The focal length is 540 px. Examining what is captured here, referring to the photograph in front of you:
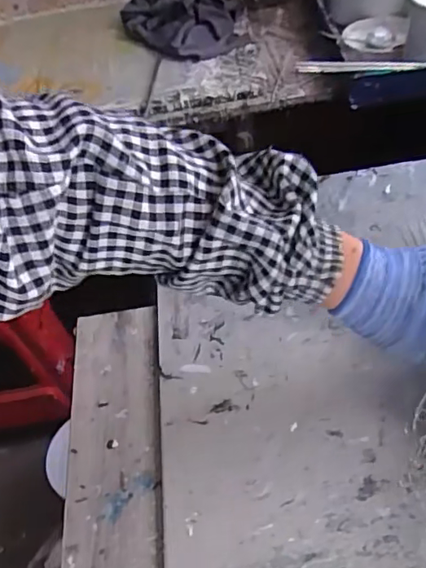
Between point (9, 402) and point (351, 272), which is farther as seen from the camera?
point (9, 402)

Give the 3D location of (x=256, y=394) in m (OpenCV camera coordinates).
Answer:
(0.038, 0.096, 0.446)

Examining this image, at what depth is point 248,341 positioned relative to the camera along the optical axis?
19.10 inches

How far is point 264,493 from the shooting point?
0.39m

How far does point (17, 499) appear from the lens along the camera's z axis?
115.9 centimetres

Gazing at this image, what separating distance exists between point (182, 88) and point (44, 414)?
30.15 inches

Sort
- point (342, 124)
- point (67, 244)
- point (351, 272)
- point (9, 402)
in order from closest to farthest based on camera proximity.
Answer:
point (67, 244), point (351, 272), point (342, 124), point (9, 402)

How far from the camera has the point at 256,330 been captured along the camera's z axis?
493 millimetres

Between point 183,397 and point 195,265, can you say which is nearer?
point 195,265

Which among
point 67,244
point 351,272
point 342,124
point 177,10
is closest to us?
point 67,244

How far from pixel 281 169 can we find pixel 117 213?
114mm

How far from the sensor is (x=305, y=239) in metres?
0.36

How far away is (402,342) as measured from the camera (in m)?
0.40

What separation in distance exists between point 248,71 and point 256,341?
503mm

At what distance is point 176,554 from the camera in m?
0.37

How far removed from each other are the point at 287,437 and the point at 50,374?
2.720ft

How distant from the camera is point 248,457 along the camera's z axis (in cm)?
40.7

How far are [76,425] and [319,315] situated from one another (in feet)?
0.78

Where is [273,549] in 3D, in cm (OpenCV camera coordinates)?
(4.3, 18.9, 35.7)

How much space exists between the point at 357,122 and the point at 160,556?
67.1cm

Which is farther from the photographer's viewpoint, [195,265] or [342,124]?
[342,124]

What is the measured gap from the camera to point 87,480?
427 millimetres

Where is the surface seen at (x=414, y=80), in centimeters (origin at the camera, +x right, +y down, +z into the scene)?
(26.9, -26.5, 73.9)
